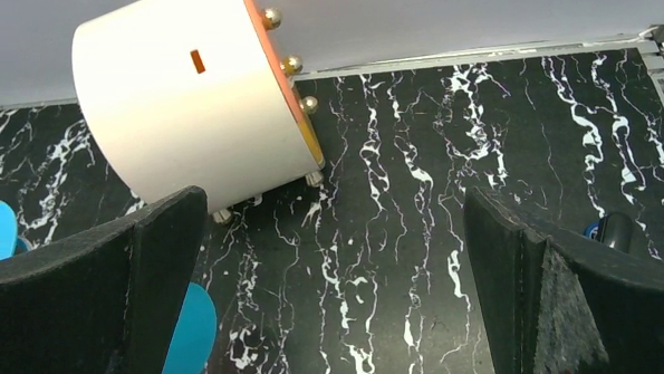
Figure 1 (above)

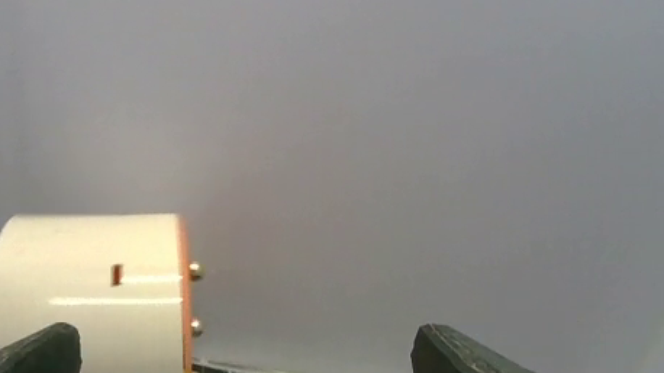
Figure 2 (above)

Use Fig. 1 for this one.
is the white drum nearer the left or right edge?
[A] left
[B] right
[A] left
